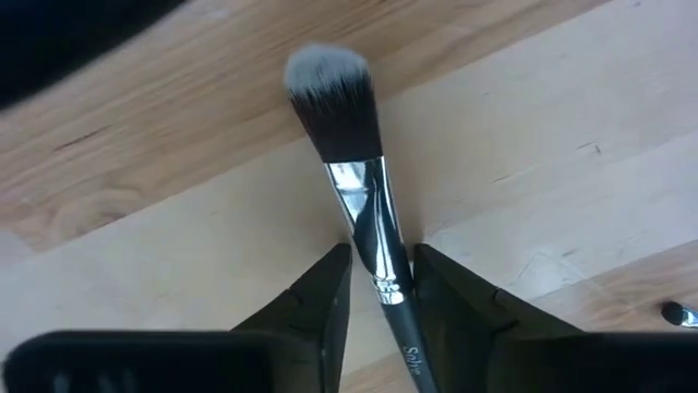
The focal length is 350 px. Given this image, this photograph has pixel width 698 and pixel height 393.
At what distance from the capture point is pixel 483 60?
75 millimetres

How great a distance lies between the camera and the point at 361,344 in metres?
0.113

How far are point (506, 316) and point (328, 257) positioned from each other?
0.047m

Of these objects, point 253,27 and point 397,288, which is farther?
point 397,288

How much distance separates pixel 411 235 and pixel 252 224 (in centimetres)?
4.2

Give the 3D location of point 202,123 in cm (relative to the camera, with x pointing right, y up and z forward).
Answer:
(-3.3, 1.7, 7.7)

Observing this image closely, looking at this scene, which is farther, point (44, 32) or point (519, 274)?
point (519, 274)

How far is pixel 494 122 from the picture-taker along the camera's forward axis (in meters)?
0.082

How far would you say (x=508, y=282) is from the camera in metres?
0.107

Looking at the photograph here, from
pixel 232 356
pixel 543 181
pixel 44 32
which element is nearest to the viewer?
pixel 232 356

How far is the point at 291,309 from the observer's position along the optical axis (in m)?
0.065

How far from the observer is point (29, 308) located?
0.100 metres

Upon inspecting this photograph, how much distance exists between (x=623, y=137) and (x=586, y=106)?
14mm

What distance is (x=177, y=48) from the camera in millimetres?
70

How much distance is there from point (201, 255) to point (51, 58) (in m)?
0.054

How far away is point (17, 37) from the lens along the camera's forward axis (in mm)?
67

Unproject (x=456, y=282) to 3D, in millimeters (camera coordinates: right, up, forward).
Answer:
(23, -18, 79)

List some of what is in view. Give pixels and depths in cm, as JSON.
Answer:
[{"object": "grey-tipped brush", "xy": [346, 153], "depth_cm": 7.8}]
